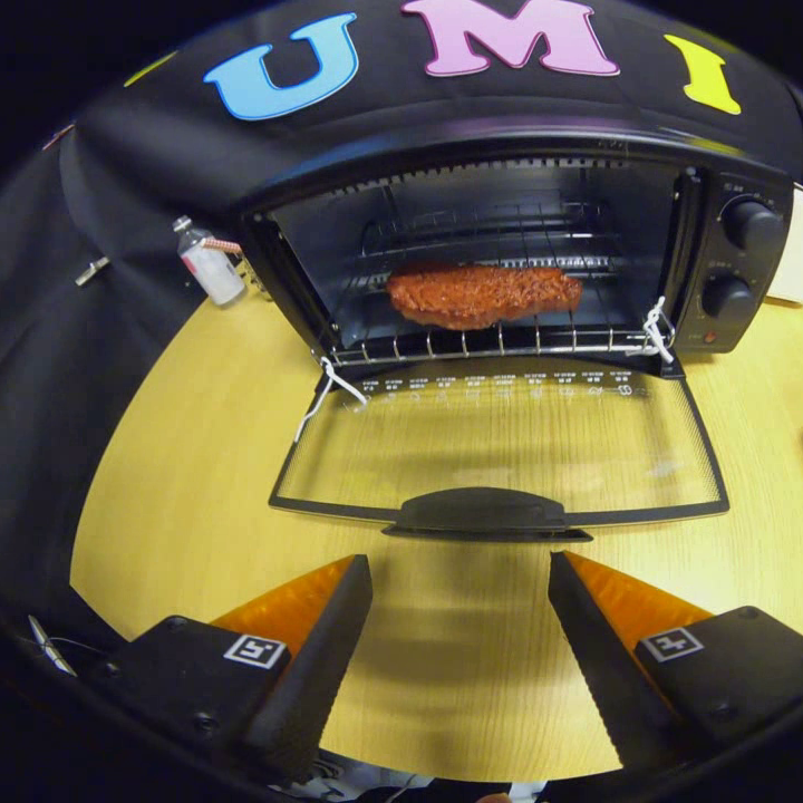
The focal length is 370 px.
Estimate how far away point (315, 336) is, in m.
0.261
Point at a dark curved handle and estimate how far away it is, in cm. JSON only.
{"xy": [489, 515], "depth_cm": 21.0}
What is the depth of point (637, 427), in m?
0.236
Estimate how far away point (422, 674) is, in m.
0.175
